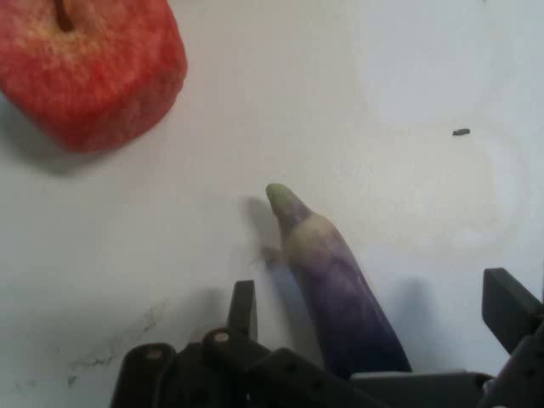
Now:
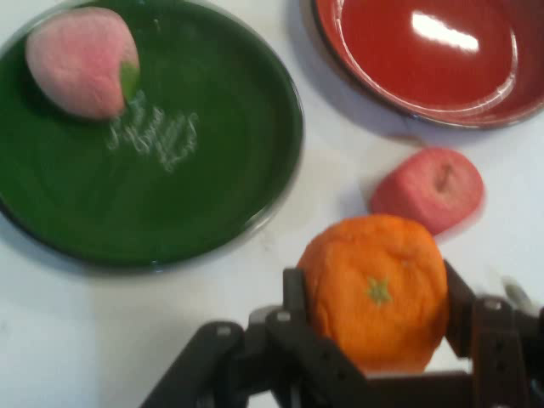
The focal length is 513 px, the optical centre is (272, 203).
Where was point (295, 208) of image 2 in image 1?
out of view
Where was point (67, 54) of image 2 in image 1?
out of view
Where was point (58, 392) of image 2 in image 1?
out of view
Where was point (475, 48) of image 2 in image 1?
out of view
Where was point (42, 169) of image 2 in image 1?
out of view
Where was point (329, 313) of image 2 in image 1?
out of view
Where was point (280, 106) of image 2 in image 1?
out of view
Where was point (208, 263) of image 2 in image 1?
out of view
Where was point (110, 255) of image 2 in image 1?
out of view
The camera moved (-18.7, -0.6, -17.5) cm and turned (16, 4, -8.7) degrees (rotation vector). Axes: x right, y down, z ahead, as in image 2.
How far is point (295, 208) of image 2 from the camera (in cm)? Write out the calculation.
In image 1: out of view, so can't triangulate
Estimated depth ≈ 38.9 cm
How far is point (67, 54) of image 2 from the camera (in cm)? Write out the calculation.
In image 1: out of view, so can't triangulate
Estimated depth ≈ 33.3 cm
